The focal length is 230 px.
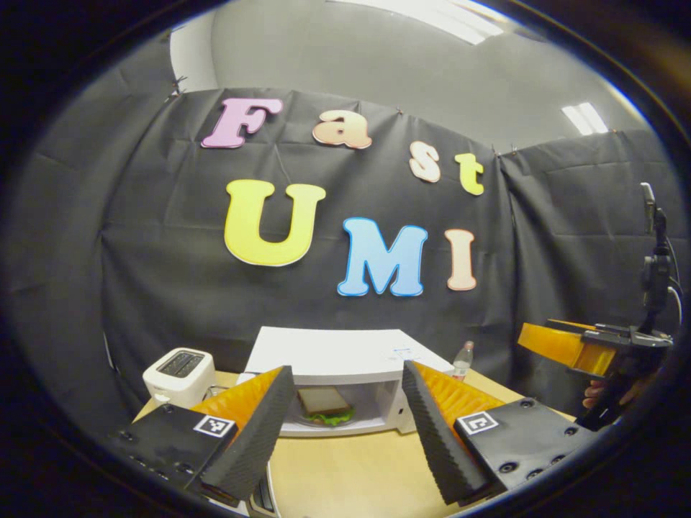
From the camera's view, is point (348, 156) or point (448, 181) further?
point (448, 181)

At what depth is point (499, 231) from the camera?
104.5 centimetres

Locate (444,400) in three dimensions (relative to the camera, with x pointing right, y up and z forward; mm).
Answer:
(52, -84, 90)

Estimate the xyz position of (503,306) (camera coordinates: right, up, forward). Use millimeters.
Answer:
(814, -274, 957)

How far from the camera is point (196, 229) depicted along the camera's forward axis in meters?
0.645

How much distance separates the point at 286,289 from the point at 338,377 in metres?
0.427

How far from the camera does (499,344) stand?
0.907 meters

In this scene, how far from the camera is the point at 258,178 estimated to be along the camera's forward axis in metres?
0.732

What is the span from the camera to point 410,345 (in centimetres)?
53.8

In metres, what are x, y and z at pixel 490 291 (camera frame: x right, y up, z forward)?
(0.744, -0.186, 1.000)

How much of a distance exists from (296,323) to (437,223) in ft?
2.463

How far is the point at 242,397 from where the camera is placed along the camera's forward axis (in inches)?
3.76

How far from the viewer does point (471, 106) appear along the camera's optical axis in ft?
4.324

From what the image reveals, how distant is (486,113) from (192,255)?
242.1cm

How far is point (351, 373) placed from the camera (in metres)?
0.387

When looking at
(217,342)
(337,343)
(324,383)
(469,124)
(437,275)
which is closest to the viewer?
(324,383)

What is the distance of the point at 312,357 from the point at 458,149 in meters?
1.329

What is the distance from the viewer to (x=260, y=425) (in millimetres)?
73

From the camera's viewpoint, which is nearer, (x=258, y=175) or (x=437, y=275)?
(x=258, y=175)

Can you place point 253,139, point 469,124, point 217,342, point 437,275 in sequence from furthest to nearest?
point 469,124 > point 437,275 > point 253,139 > point 217,342

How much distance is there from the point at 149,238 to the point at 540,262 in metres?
1.683

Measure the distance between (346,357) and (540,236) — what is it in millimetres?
1146
